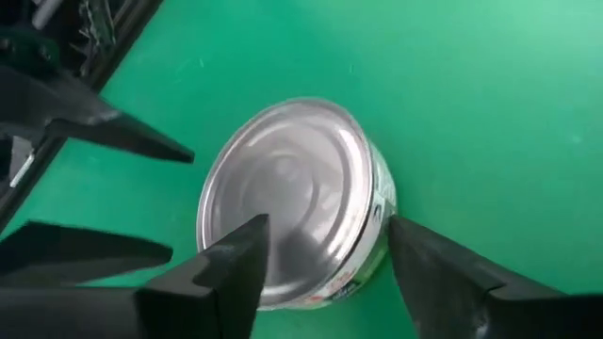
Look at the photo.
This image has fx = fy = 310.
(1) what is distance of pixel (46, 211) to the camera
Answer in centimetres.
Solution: roughly 34cm
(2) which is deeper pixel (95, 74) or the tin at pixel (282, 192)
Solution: pixel (95, 74)
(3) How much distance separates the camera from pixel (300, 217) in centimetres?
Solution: roughly 11cm
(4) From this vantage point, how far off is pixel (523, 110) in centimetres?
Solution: roughly 11cm
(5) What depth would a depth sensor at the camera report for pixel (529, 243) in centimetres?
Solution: roughly 10cm
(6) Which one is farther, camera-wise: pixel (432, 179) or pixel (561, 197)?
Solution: pixel (432, 179)
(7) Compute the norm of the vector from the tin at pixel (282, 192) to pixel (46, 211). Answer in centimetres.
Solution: roughly 37cm
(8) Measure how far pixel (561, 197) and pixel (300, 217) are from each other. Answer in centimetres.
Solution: roughly 8cm
